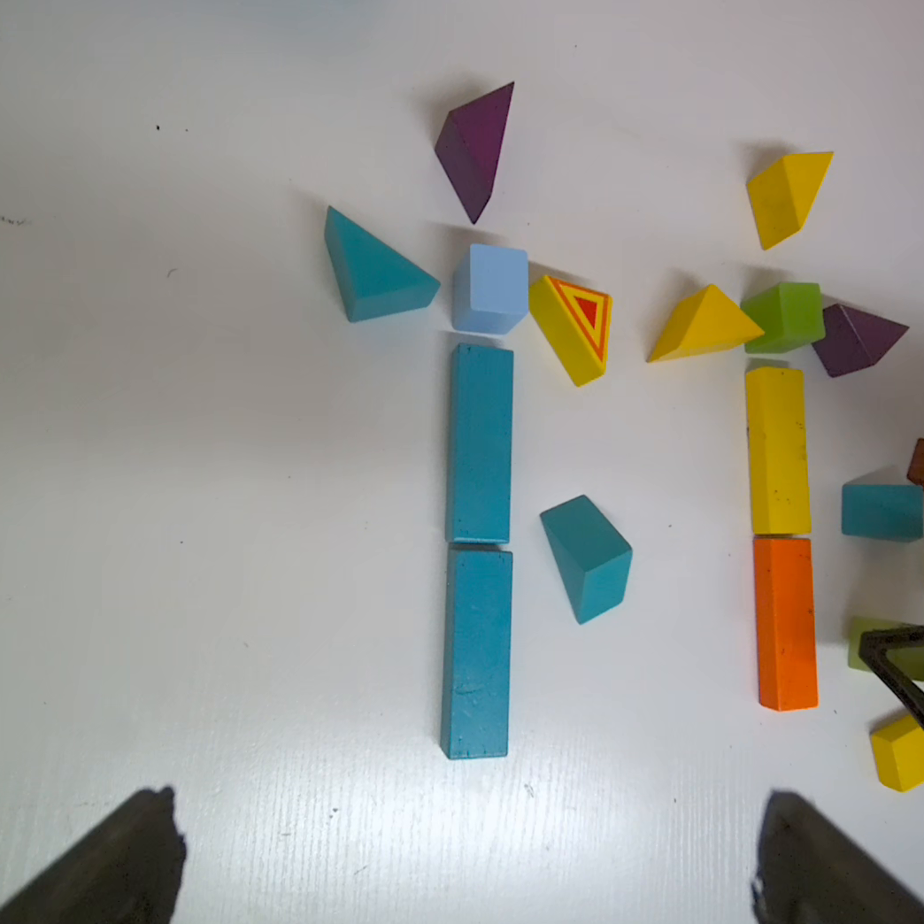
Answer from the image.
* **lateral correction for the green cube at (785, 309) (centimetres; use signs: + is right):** +17.6
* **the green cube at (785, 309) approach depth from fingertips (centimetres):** 27.3
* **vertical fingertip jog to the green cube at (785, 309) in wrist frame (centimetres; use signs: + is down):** -2.2
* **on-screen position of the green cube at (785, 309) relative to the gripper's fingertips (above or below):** above
